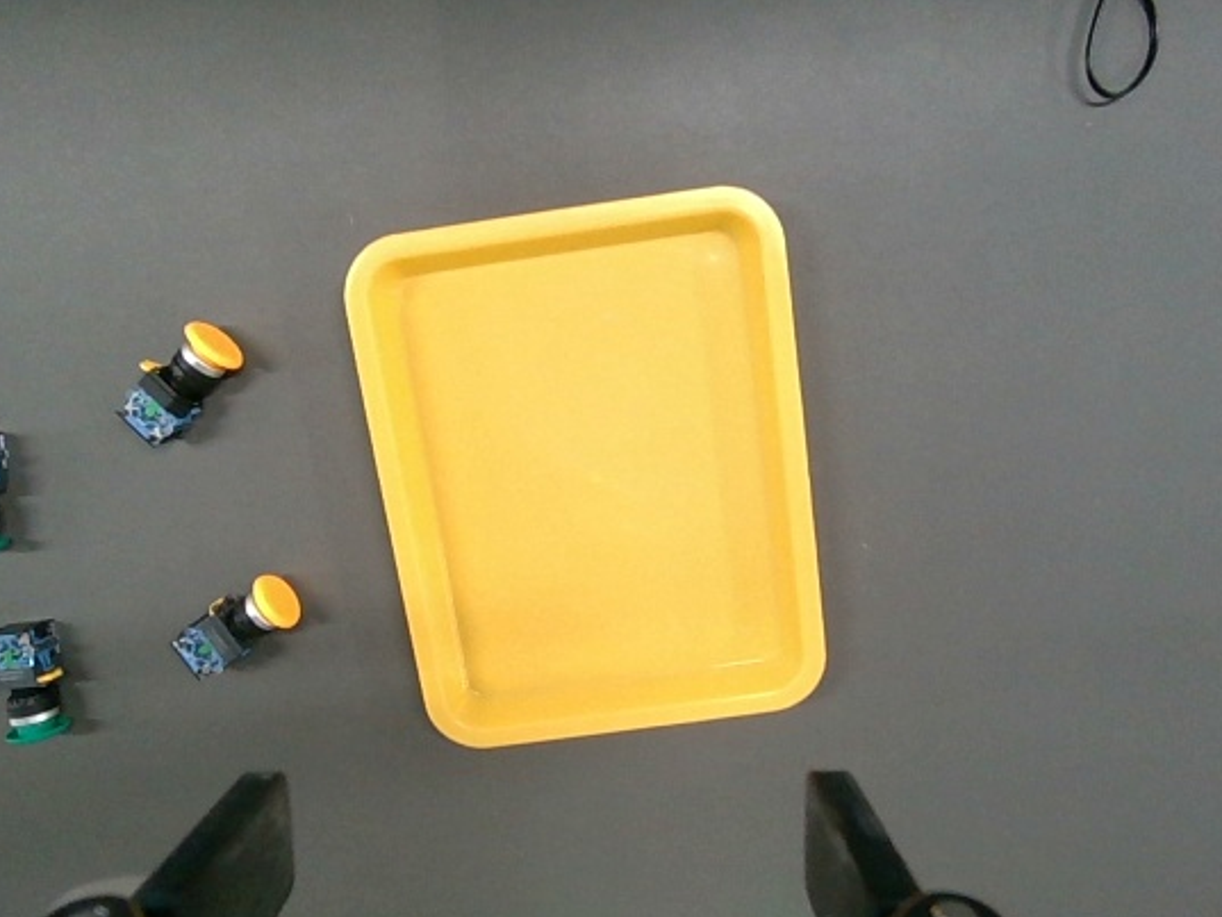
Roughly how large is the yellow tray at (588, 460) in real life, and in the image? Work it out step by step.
Physical span: about 33.4 cm
Edge pixels: (556, 211), (627, 731)
Apparent span = sqrt((627 - 556)^2 + (731 - 211)^2) = 525 px
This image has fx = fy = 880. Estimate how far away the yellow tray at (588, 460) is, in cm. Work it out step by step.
Distance from the camera = focal length * physical span / apparent span = 880 * 33.4 / 525 = 56.0 cm
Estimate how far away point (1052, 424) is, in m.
0.56
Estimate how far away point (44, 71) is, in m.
0.53
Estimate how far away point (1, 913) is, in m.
0.65
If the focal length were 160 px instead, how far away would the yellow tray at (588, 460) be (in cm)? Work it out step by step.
Distance from the camera = focal length * physical span / apparent span = 160 * 33.4 / 525 = 10.2 cm
